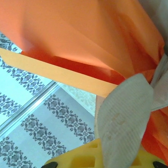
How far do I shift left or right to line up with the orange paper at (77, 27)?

1.2 cm left

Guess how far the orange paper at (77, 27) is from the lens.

approx. 6.6 cm

